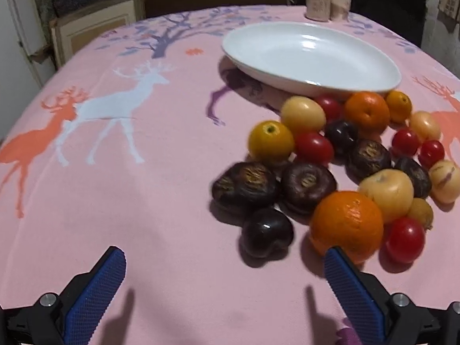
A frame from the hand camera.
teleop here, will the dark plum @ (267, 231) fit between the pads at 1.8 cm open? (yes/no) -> No.
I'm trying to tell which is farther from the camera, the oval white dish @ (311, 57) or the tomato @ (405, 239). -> oval white dish
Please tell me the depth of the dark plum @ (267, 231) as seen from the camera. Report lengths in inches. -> 5.2
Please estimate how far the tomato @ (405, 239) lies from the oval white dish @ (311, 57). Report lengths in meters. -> 0.304
